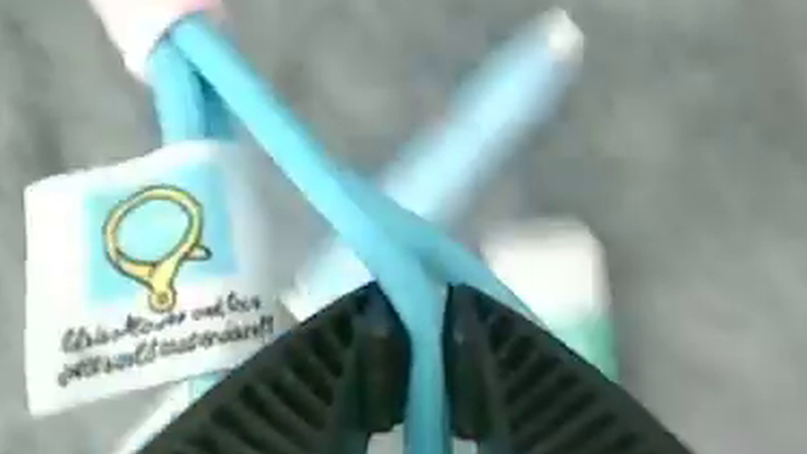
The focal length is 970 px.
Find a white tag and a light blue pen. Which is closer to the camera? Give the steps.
White tag: at (147, 295), depth ≈ 14.1 cm
Light blue pen: at (515, 91), depth ≈ 18.1 cm
Depths: 14.1 < 18.1
Closer: white tag
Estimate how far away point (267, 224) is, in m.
0.19
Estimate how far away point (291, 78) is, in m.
0.18
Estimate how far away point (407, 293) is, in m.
0.13
